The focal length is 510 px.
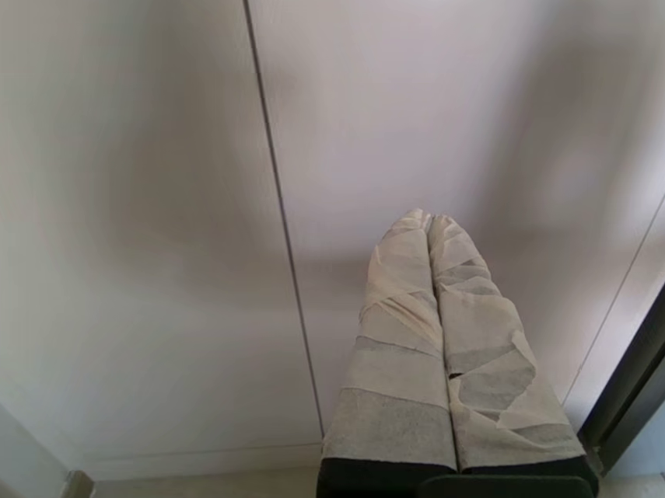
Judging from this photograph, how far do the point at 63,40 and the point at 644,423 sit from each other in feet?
3.289

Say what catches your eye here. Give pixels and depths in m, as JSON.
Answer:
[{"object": "beige cabinet doors", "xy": [118, 206], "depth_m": 0.590}]

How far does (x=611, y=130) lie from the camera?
0.522 metres

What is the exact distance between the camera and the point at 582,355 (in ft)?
2.774

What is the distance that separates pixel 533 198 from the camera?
1.931 ft

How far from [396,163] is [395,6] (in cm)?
16.3

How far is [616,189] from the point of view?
0.581 meters

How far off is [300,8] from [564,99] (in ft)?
0.887

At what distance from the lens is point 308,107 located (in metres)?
0.504

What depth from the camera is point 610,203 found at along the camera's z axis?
0.598 m

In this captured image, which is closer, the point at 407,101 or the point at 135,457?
the point at 407,101

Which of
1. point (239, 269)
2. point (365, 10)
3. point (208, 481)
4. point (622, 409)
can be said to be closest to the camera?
point (365, 10)

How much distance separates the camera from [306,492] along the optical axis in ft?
3.535

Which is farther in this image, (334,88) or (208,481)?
(208,481)

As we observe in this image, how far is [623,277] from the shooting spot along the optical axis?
70.0 centimetres

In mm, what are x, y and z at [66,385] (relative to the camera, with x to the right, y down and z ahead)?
(-427, 221, 862)

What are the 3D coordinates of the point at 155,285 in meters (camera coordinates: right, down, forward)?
(-0.229, 0.047, 0.687)

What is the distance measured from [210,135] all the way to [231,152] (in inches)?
1.07
